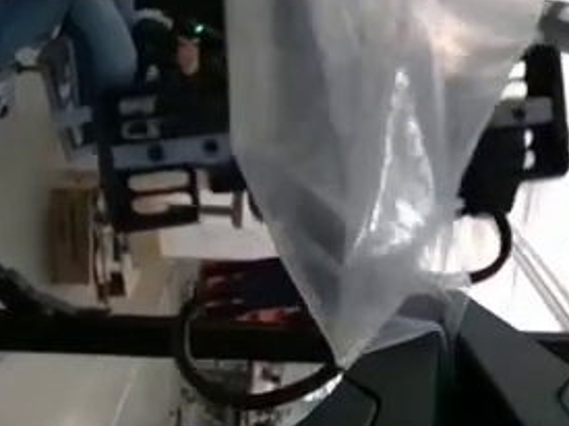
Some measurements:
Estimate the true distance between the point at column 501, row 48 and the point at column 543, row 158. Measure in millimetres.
186

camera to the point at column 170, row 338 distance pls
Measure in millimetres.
700

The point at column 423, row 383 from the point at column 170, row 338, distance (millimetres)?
651

